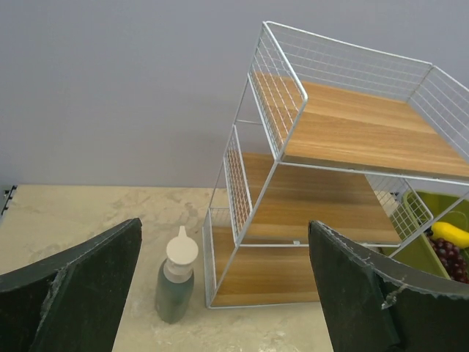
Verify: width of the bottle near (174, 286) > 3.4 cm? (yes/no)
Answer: yes
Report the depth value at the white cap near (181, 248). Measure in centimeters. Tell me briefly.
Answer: Approximately 42.6 cm.
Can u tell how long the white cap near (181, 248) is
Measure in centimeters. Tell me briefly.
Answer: around 7.9 cm
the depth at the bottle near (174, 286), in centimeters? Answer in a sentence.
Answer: The depth is 45.6 cm.
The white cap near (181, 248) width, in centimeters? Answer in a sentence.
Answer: I'd put it at 4.4 cm.
